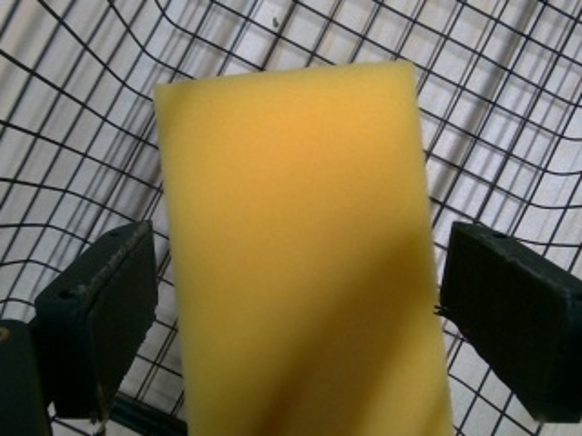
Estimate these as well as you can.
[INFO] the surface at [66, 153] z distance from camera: 0.127 metres
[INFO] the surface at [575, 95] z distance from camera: 0.145 metres
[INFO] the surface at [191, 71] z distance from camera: 0.132 metres
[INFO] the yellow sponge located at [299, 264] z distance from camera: 0.100 metres
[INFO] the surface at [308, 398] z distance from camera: 0.099 metres
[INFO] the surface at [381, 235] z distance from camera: 0.102 metres
